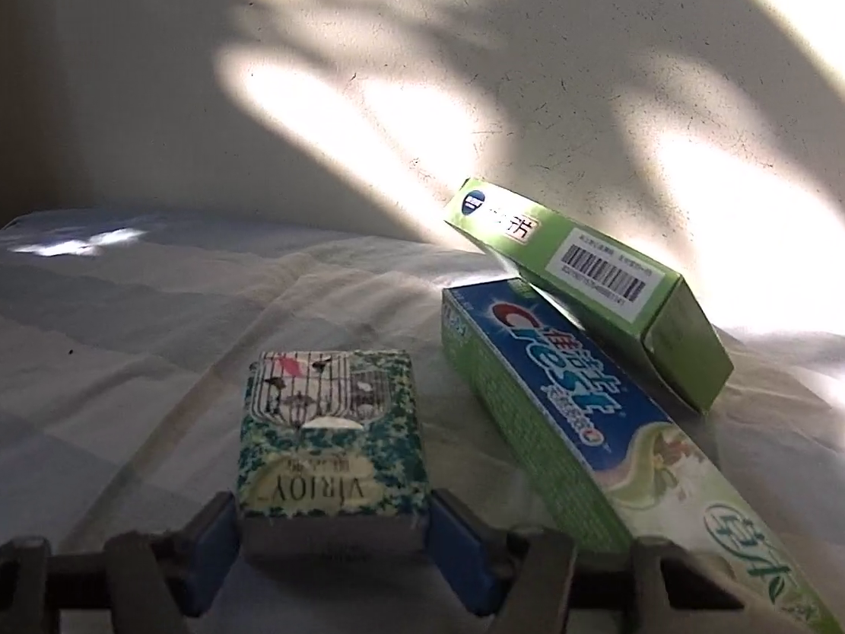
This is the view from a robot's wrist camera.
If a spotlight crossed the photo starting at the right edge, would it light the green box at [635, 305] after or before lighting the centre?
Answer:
before
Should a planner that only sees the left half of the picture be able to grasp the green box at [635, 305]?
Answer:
no
